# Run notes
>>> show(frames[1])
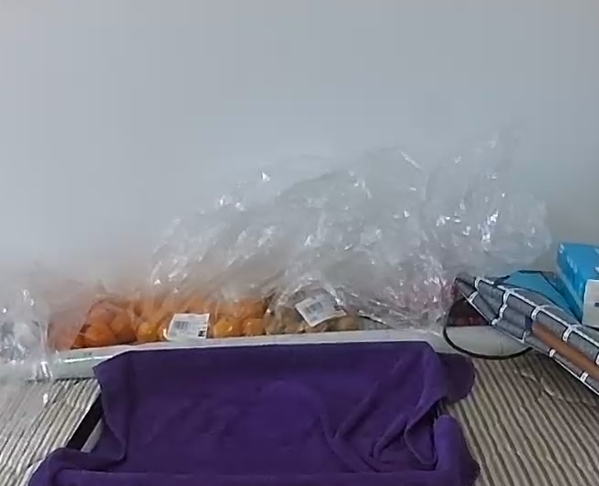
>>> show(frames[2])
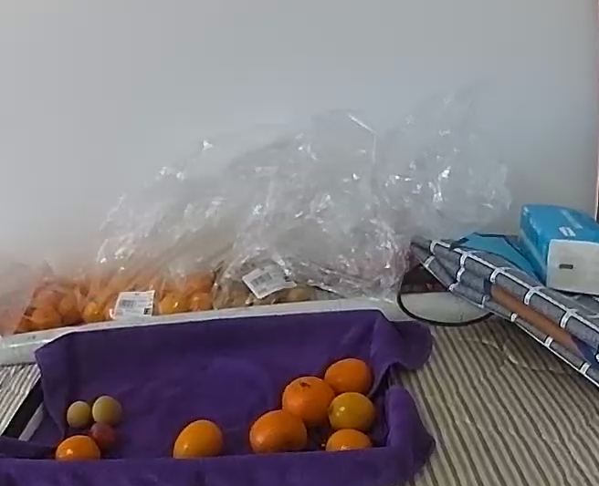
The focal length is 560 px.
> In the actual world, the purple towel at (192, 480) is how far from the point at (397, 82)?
51.9 cm
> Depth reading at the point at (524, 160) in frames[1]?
71.5 cm
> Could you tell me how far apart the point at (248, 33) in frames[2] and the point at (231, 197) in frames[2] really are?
20.3 cm
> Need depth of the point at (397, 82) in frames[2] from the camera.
67.4 cm
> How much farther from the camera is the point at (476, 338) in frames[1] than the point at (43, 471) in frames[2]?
21.0 cm
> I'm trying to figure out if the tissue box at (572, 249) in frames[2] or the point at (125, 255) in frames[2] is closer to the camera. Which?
the tissue box at (572, 249) in frames[2]
